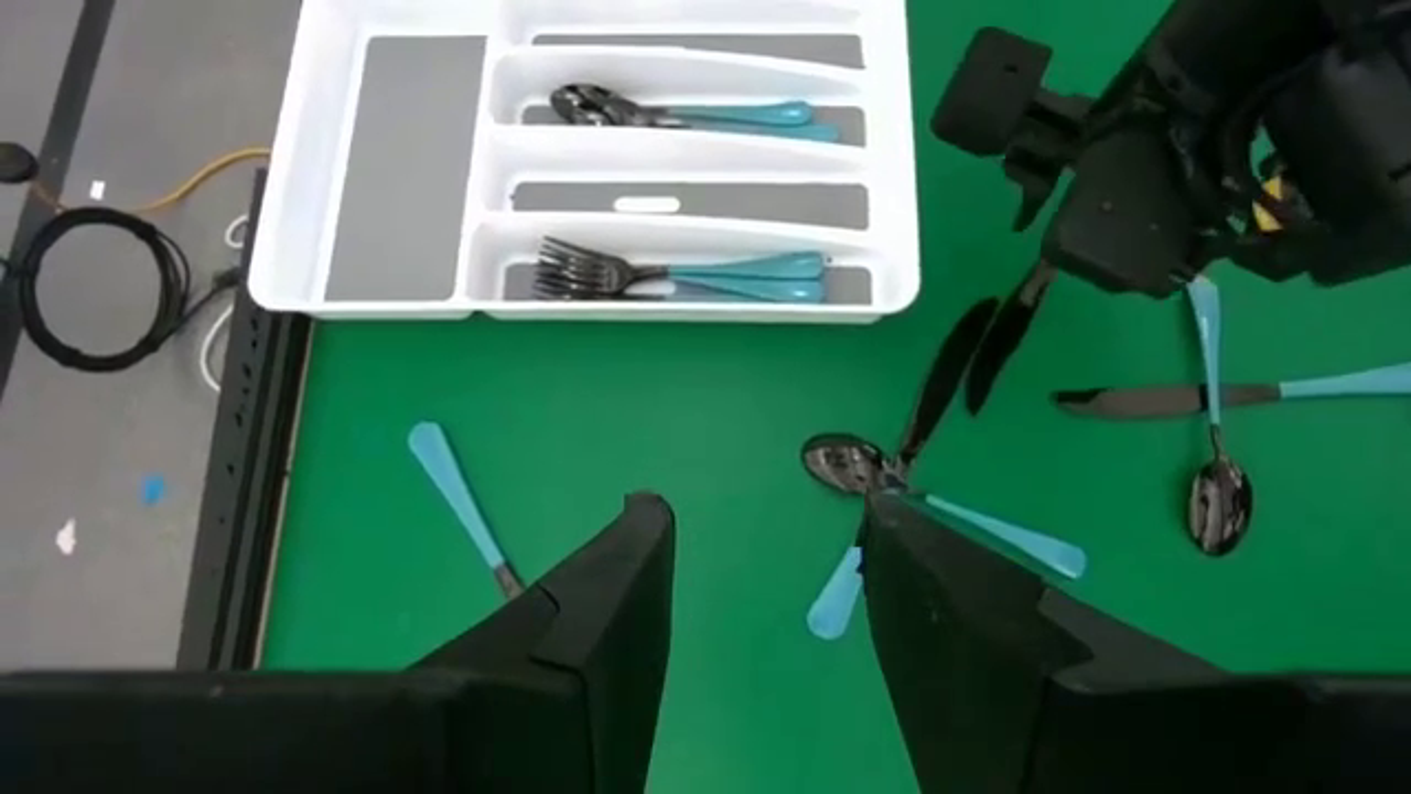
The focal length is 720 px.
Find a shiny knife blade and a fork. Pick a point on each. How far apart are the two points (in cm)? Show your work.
Shiny knife blade: pixel (1158, 400), depth ≈ 42.3 cm
Fork: pixel (580, 274), depth ≈ 43.9 cm
Difference in the image plane ≈ 35.5 cm
Depth difference = 43.9 − 42.3 = 1.6 cm
Straight-line distance = √(difference in the image plane² + depth difference²) = √(35.5² + 1.6²) = 35.5 cm
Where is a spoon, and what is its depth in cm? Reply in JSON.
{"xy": [1222, 488], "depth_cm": 39.8}
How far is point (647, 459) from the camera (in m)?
0.429
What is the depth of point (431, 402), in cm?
44.3
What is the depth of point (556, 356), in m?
0.448
